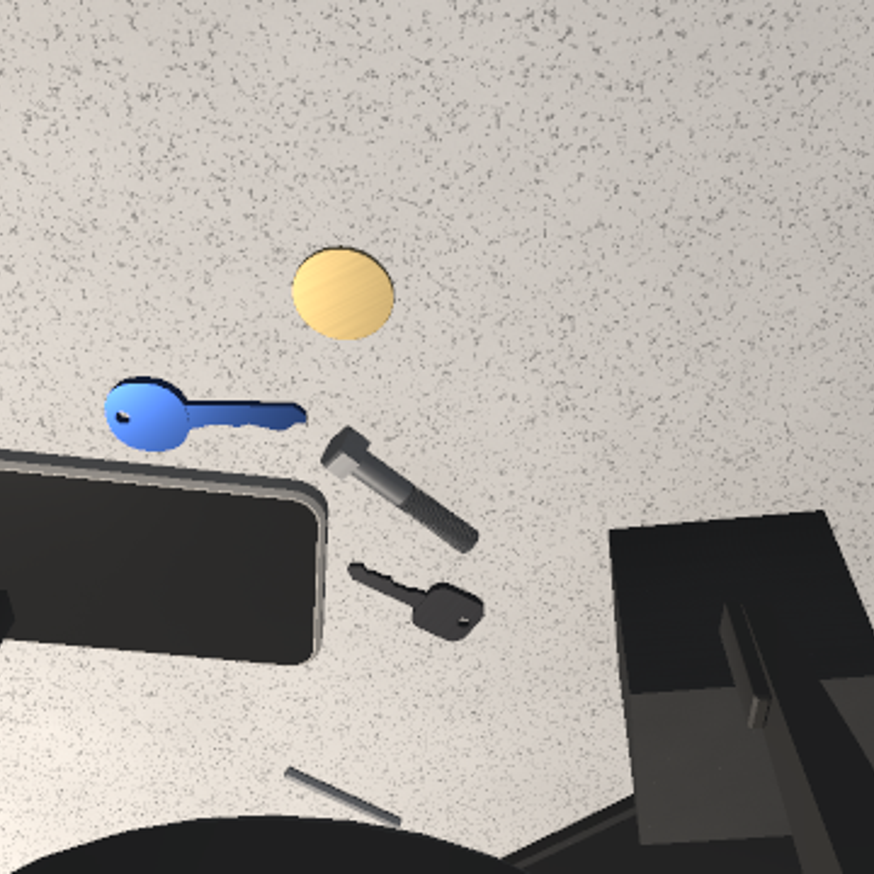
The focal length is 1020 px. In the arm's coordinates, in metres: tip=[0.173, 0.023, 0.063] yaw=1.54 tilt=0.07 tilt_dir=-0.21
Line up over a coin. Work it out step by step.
Coin: at (343, 292)
Where the gripper would land: (418, 275)
Gap right in the picture ≈ -0.019 m
Gap up in the picture ≈ -0.005 m
Picture right, in the arm's axes = (cos(yaw), sin(yaw)) = (cos(1.54), sin(1.54)) = (0.031, 1.000)
Picture up, in the arm's axes = (-sin(yaw), cos(yaw)) = (-1.000, 0.031)
Move = gap right · picture right + gap up · picture up = -0.019 · (0.031, 1.000) + (-0.005) · (-1.000, 0.031) = (0.004, -0.019) m
Target = tip + move = (0.173, 0.023) + (0.004, -0.019) = (0.177, 0.004) m
Length of the move = √(0.004² + (-0.019)²) = 0.019 m
Lined up before the move (within 0.02 m)? 0.019 < 0.02, so yes
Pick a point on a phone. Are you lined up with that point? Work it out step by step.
Phone: at (69, 545)
Where the gripper would land: (418, 275)
Gap right in the picture ≈ -0.099 m
Gap up in the picture ≈ -0.082 m
Picture right, in the arm's axes = (cos(yaw), sin(yaw)) = (cos(1.54), sin(1.54)) = (0.031, 1.000)
Picture up, in the arm's axes = (-sin(yaw), cos(yaw)) = (-1.000, 0.031)
Move = gap right · picture right + gap up · picture up = -0.099 · (0.031, 1.000) + (-0.082) · (-1.000, 0.031) = (0.079, -0.102) m
Target = tip + move = (0.173, 0.023) + (0.079, -0.102) = (0.252, -0.079) m
Length of the move = √(0.079² + (-0.102)²) = 0.129 m
Lined up (within 0.02 m)? 0.129 ≥ 0.02, so no
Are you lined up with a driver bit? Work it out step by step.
Driver bit: at (343, 797)
Where the gripper would land: (418, 275)
Gap right in the picture ≈ -0.029 m
Gap up in the picture ≈ -0.201 m
Picture right, in the arm's axes = (cos(yaw), sin(yaw)) = (cos(1.54), sin(1.54)) = (0.031, 1.000)
Picture up, in the arm's axes = (-sin(yaw), cos(yaw)) = (-1.000, 0.031)
Move = gap right · picture right + gap up · picture up = -0.029 · (0.031, 1.000) + (-0.201) · (-1.000, 0.031) = (0.200, -0.035) m
Target = tip + move = (0.173, 0.023) + (0.200, -0.035) = (0.373, -0.012) m
Length of the move = √(0.200² + (-0.035)²) = 0.203 m
Lined up (within 0.02 m)? 0.203 ≥ 0.02, so no
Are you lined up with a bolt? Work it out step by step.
Bolt: at (394, 486)
Where the gripper would land: (418, 275)
Gap right in the picture ≈ -0.006 m
Gap up in the picture ≈ -0.057 m
Picture right, in the arm's axes = (cos(yaw), sin(yaw)) = (cos(1.54), sin(1.54)) = (0.031, 1.000)
Picture up, in the arm's axes = (-sin(yaw), cos(yaw)) = (-1.000, 0.031)
Move = gap right · picture right + gap up · picture up = -0.006 · (0.031, 1.000) + (-0.057) · (-1.000, 0.031) = (0.057, -0.008) m
Target = tip + move = (0.173, 0.023) + (0.057, -0.008) = (0.230, 0.015) m
Length of the move = √(0.057² + (-0.008)²) = 0.058 m
Lined up (within 0.02 m)? 0.058 ≥ 0.02, so no
